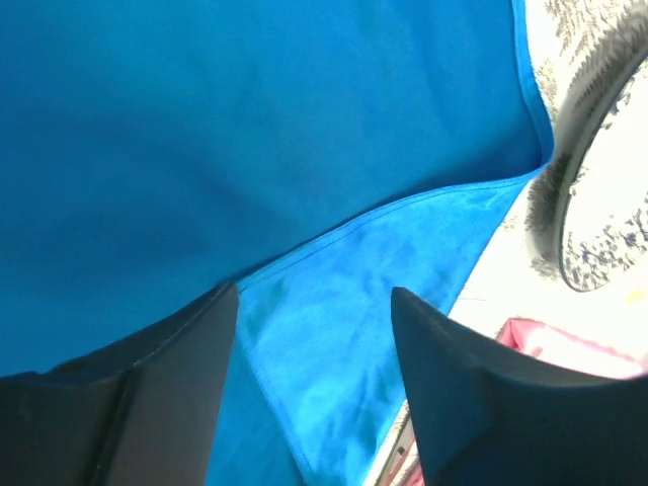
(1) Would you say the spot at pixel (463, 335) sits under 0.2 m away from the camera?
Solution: yes
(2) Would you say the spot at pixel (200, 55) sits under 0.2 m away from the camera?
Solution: yes
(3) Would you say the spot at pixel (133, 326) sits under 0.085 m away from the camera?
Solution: no
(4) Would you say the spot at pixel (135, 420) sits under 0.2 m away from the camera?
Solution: yes
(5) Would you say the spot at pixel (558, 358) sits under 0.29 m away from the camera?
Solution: no
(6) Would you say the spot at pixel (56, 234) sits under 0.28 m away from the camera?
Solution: yes
